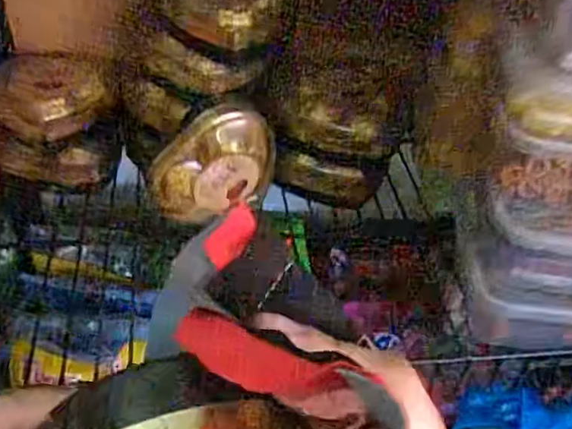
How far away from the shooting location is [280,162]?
477 mm

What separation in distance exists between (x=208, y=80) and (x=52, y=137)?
0.119m

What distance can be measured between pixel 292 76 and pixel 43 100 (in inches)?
7.12

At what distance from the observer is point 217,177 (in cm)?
42.4

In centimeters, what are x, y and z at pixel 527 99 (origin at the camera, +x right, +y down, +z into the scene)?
(12.0, -5.7, 30.4)

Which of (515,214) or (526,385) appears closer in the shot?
(515,214)

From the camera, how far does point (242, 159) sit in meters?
0.428

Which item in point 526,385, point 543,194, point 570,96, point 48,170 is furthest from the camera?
point 526,385

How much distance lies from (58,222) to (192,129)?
0.123 metres

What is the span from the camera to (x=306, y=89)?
458 millimetres

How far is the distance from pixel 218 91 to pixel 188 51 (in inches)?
1.52

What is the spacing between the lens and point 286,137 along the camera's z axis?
47.0cm

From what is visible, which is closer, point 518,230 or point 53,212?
point 518,230

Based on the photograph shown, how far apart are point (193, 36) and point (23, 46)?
0.438 feet

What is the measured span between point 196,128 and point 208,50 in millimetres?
59

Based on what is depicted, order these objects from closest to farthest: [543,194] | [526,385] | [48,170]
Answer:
[543,194] → [48,170] → [526,385]

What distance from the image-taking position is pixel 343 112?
46.0 cm

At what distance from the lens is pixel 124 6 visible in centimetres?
44.1

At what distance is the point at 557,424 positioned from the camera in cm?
49.6

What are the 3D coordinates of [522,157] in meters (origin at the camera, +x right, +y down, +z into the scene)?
(0.124, -0.030, 0.322)

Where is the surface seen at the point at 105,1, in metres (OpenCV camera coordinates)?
(-0.130, -0.155, 0.442)

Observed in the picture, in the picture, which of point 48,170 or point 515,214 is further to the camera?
point 48,170

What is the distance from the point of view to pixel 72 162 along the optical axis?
0.445m
